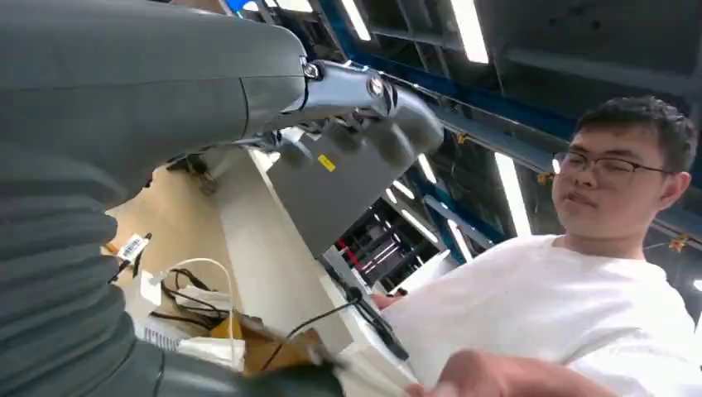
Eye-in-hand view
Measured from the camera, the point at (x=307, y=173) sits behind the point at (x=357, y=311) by 16.6cm.
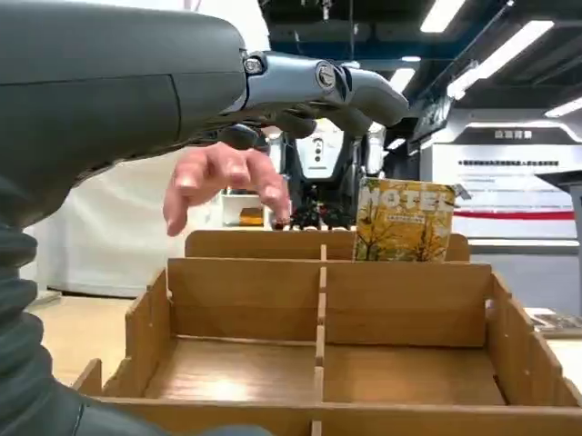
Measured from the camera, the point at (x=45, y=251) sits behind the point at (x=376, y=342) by 41.6cm.
